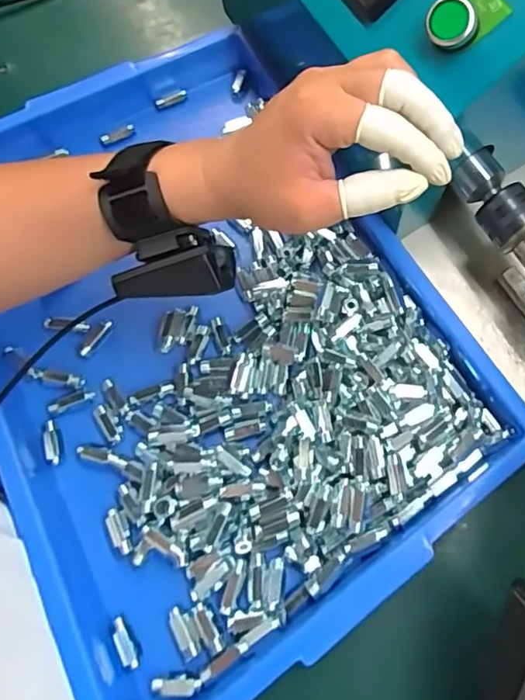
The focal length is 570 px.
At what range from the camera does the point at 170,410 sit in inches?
17.33

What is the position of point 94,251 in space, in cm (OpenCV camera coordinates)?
(-9.6, -6.6, 36.5)

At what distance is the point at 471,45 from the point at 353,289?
0.683ft

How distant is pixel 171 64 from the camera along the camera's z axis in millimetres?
476

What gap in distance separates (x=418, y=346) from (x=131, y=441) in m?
0.203

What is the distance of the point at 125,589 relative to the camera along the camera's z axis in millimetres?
421

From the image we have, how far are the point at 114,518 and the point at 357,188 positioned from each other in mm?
264

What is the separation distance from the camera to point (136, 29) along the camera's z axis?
52.7 cm

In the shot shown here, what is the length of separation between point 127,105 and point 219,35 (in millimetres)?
101

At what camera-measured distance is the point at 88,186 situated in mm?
336

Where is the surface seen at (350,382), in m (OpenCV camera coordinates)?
(0.065, 0.016, 0.415)

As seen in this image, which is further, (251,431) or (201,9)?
(201,9)

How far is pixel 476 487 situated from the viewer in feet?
1.228

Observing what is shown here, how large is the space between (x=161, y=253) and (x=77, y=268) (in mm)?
54

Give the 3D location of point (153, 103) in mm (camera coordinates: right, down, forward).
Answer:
(-97, -224, 498)

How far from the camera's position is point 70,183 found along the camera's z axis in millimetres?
342

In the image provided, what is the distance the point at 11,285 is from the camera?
37.8 cm

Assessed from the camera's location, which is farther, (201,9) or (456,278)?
(201,9)

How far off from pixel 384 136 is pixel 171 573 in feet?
0.979

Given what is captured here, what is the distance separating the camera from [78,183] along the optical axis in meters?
0.338
